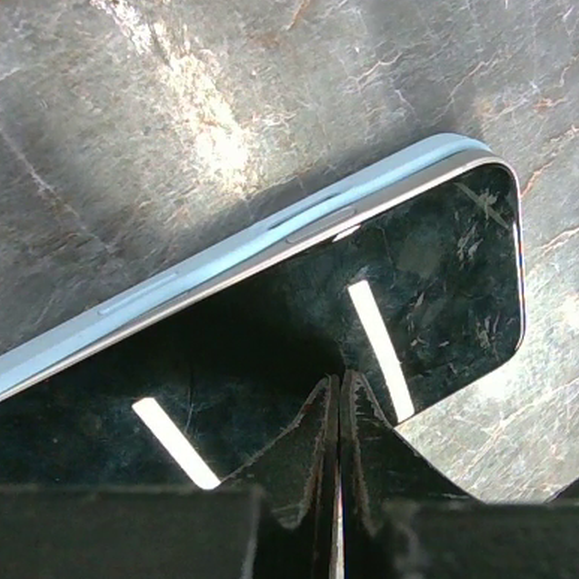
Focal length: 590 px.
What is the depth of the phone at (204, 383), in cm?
13.7
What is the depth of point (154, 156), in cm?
11.9
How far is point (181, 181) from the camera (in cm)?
12.4
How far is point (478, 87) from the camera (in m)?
0.151
